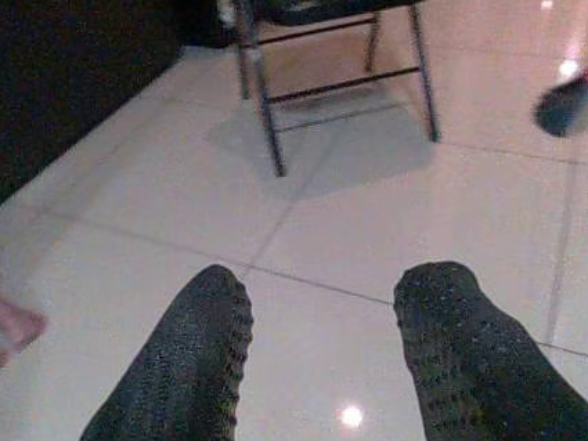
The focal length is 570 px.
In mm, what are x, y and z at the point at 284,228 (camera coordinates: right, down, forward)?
(-21, 18, 1175)

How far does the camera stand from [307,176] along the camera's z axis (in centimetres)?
129.6

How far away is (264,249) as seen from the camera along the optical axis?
3.718 feet

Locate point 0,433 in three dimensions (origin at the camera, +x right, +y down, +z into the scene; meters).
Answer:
(-0.471, 0.342, 0.870)

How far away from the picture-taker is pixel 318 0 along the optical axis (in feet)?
3.657

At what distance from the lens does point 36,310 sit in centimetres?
105.1

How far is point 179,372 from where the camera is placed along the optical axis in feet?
0.218

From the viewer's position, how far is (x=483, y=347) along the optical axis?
2.73 inches

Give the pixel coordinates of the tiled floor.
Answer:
(386, 226)

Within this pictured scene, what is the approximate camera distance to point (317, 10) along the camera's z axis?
111.7 centimetres

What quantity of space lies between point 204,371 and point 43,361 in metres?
1.018

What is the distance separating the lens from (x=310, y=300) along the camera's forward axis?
1024mm
